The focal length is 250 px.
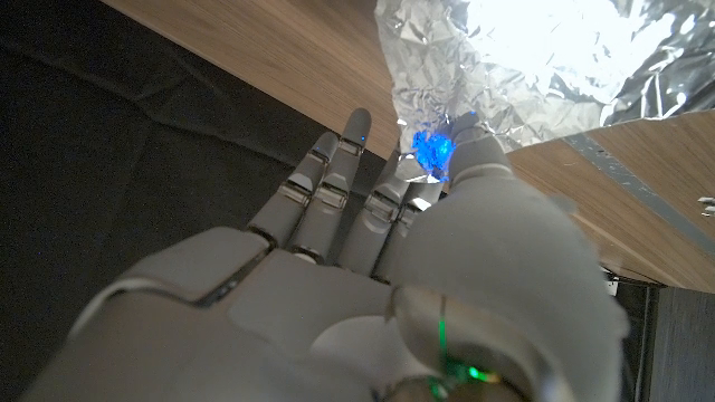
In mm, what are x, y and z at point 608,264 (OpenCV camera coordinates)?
(545, 111, 549)

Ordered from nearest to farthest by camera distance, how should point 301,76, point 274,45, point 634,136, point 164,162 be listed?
point 634,136 < point 274,45 < point 301,76 < point 164,162

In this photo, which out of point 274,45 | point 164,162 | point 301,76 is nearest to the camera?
point 274,45

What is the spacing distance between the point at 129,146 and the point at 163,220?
0.102 meters

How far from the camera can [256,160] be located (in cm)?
38.0

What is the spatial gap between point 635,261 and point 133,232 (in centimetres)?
85.4

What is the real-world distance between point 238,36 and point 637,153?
16.45 inches

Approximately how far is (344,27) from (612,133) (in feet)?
0.821

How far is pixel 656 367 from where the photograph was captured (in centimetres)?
63.9

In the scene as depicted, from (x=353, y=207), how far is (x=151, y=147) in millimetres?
299

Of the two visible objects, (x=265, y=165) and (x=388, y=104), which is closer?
(x=388, y=104)

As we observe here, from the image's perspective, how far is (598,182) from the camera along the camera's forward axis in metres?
0.291

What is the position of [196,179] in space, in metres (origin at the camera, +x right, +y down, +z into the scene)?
(-0.240, -0.041, 0.359)

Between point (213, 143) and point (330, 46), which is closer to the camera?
point (330, 46)

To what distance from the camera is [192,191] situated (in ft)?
1.173

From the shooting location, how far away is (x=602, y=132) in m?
0.221

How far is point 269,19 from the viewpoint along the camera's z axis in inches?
9.40

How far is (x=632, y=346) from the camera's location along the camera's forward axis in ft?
2.142

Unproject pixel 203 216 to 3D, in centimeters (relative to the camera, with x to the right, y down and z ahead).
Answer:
(-23.0, 0.8, 36.0)

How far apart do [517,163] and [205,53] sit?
17.16 inches

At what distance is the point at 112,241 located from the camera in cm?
32.8

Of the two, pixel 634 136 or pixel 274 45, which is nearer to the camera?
pixel 634 136

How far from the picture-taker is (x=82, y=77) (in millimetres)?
323
